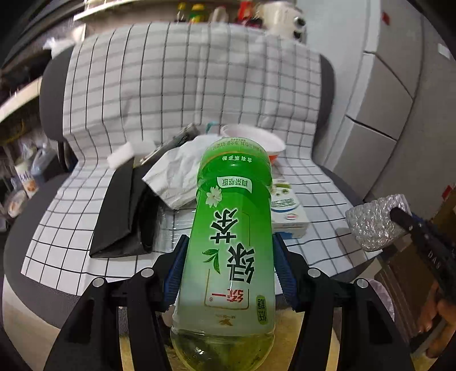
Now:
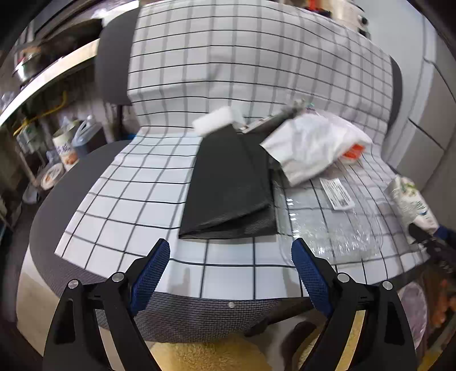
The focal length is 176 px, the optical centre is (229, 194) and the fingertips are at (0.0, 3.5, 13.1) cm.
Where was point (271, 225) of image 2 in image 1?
[140, 246]
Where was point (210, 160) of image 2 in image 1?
[109, 196]
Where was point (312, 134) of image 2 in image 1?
[194, 159]
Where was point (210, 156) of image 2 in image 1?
[110, 192]
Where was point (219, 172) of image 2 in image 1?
[112, 205]
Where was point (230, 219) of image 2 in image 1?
[109, 244]
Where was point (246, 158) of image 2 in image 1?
[128, 193]
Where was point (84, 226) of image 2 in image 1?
[37, 251]
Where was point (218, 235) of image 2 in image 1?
[111, 254]
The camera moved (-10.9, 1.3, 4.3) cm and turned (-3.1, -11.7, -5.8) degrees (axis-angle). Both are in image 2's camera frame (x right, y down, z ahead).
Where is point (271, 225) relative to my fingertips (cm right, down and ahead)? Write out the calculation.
Same point in image 1: (140, 246)
Lens distortion: too large to triangulate
Estimated depth ≈ 15.7 cm
Right of the camera ≈ 3.9 cm
Down from the camera ≈ 2.8 cm
Offset = (right, down, depth) − fingertips = (3.9, 2.8, 15.7) − (0.0, 3.5, 13.1) = (3.9, -0.7, 2.6) cm
Between the fingers? no
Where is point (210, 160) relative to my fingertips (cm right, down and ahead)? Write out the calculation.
Same point in image 1: (109, 196)
Lens distortion: too large to triangulate
Estimated depth ≈ 22.4 cm
Right of the camera = (x − centre x) × depth / focal length = (210 − 229) × 22.4 / 176 = -2.4 cm
Down from the camera = (y − centre y) × depth / focal length = (160 − 194) × 22.4 / 176 = -4.3 cm
Offset = (right, down, depth) − fingertips = (-2.4, -4.3, 22.4) − (0.0, 3.5, 13.1) = (-2.4, -7.8, 9.3) cm
Between the fingers? no
